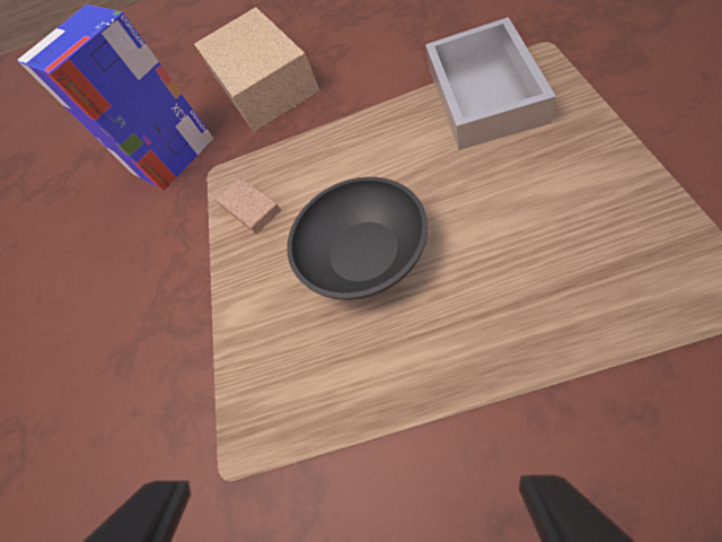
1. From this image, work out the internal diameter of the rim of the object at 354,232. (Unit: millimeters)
About 90 mm
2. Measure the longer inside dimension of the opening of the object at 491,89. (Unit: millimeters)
About 94 mm
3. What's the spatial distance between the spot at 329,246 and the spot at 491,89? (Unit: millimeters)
About 185 mm
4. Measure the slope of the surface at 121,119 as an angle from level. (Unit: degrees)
About 90 degrees
